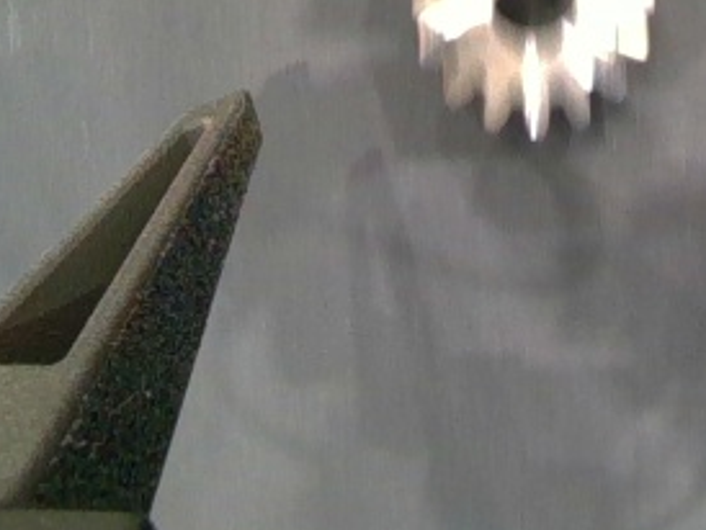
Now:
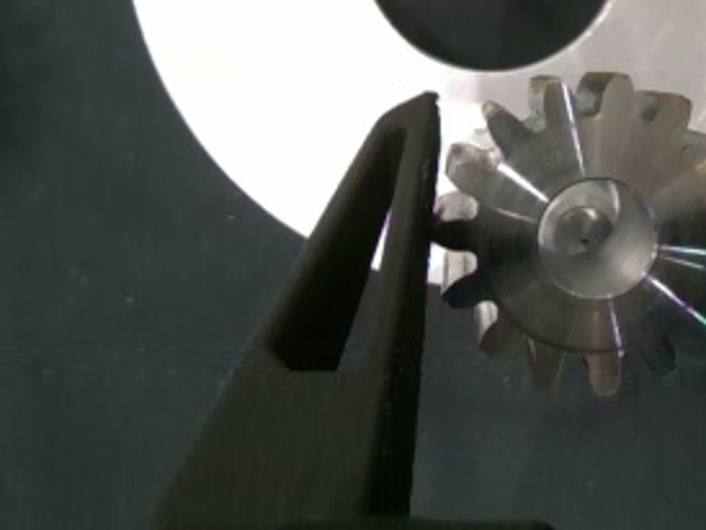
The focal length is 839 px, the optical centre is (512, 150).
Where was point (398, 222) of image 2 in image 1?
on the gripper
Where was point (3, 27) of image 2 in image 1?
out of view
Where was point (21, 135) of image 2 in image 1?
out of view
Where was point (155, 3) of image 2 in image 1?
out of view
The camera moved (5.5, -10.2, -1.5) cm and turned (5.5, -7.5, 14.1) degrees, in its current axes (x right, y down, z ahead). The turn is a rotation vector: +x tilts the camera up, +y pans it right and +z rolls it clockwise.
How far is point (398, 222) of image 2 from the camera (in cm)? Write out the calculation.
Match in image 1: it moves with the camera, so can't triangulate
Depth ~ 9.4 cm
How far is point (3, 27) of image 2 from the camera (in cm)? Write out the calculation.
Match in image 1: out of view, so can't triangulate
Depth ~ 16.4 cm
